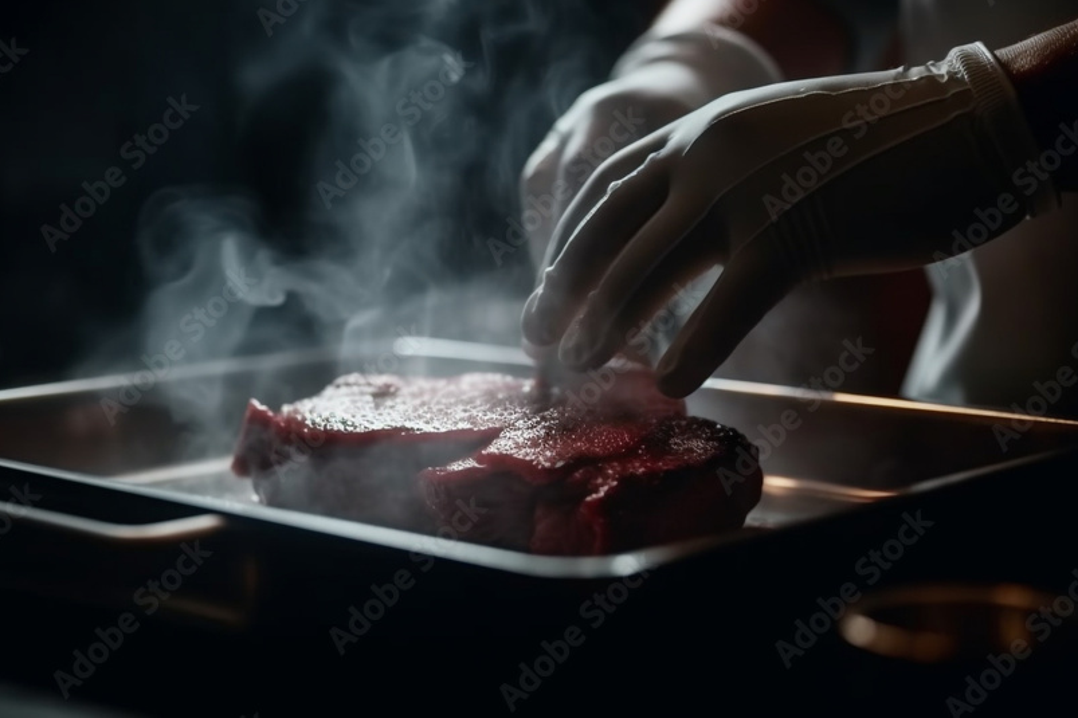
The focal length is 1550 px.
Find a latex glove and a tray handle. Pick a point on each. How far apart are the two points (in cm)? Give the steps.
Latex glove: pixel (781, 204), depth ≈ 56.5 cm
Tray handle: pixel (57, 545), depth ≈ 47.0 cm
Offset in the image plane ≈ 26.4 cm
Depth offset = 56.5 - 47.0 = 9.5 cm
Total distance = sqrt(offset in the image plane^2 + depth offset^2) = sqrt(26.4^2 + 9.5^2) = 28.1 cm
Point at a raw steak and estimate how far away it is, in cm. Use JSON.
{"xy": [504, 459], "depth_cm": 54.6}
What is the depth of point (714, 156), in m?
0.56
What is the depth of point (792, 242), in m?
0.57
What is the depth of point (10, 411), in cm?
68.3
